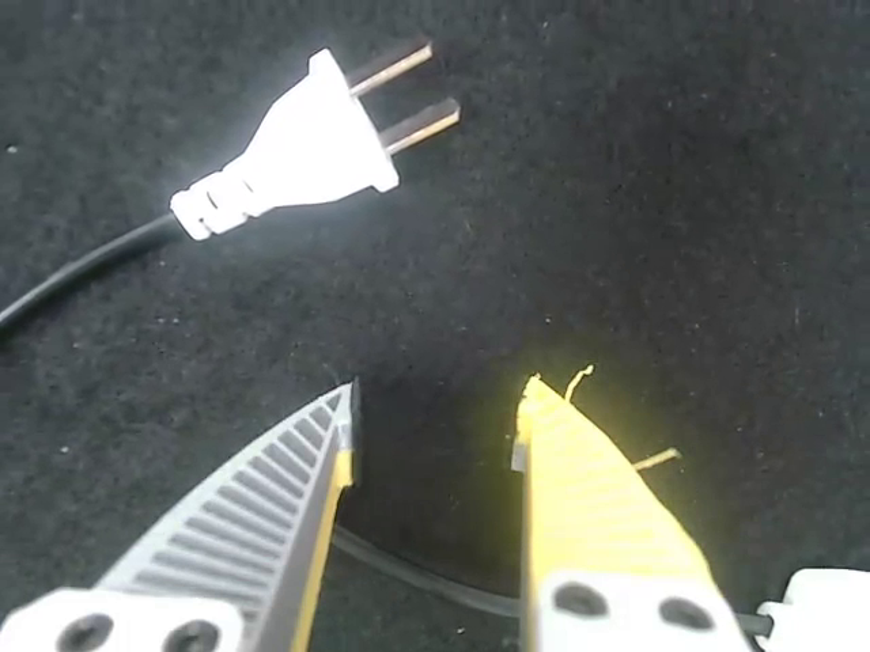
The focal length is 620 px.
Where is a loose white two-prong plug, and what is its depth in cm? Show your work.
Pixel: (306, 143)
Opposite edges: (273, 103), (361, 190)
Apparent span = √((361 - 273)² + (190 - 103)²) = 124 px
True span ≈ 2.1 cm
Depth = focal length × true span / apparent span = 620 × 2.1 / 124 = 10.5 cm
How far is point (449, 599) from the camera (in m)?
0.139
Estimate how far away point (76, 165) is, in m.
0.114
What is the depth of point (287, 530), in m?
0.088
